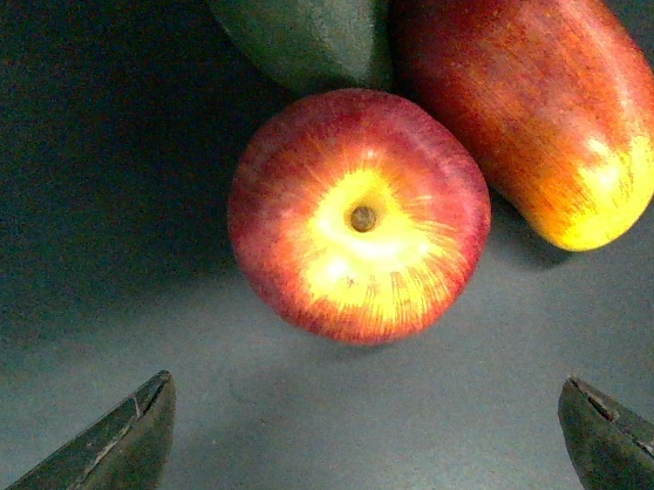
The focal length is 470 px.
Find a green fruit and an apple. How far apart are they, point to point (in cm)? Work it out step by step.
Green fruit: at (306, 35), depth: about 15.5 cm
Apple: at (360, 216), depth: about 13.1 cm
Gap in the image plane: about 6.6 cm
Depth gap = 15.5 - 13.1 = 2.4 cm
Straight-line distance = sqrt(gap in the image plane^2 + depth gap^2) = sqrt(6.6^2 + 2.4^2) = 7.0 cm
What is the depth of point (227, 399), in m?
0.19
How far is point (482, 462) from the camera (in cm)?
19.2
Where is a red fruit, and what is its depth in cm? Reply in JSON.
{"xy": [539, 106], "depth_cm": 14.3}
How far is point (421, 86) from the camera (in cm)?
15.8
